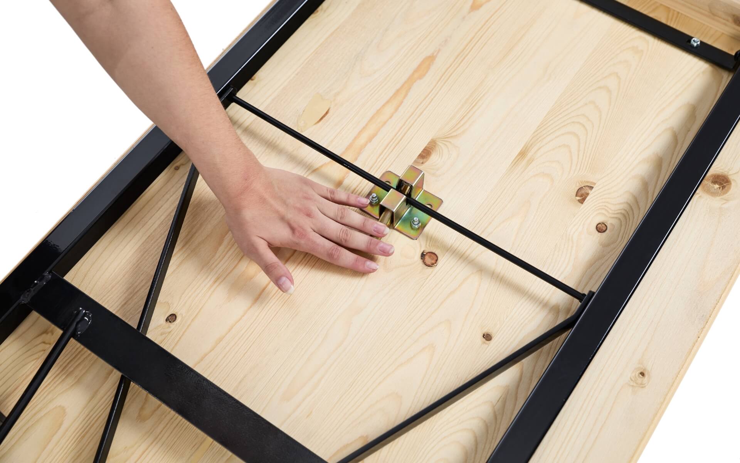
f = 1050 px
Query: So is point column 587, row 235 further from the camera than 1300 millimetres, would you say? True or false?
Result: false
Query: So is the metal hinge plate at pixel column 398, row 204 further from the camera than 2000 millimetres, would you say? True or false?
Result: false
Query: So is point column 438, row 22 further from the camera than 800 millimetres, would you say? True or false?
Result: true
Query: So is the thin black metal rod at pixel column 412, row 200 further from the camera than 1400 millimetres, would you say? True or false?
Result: false
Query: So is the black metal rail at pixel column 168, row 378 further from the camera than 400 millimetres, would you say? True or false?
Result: true
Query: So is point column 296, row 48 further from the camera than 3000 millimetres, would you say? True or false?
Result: false
